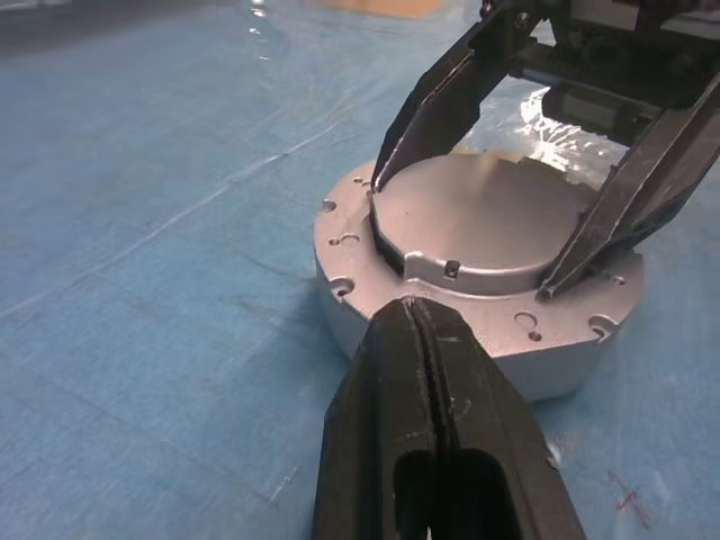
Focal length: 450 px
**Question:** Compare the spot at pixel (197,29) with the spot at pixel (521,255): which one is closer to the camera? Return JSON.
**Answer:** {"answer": "spot at pixel (521,255)"}

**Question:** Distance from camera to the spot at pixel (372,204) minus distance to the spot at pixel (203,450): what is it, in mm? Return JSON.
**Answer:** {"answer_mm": 20}

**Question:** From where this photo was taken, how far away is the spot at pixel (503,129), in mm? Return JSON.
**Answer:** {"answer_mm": 270}

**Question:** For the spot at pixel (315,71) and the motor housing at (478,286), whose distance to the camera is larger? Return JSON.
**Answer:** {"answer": "spot at pixel (315,71)"}

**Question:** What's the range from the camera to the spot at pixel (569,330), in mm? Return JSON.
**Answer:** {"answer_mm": 106}

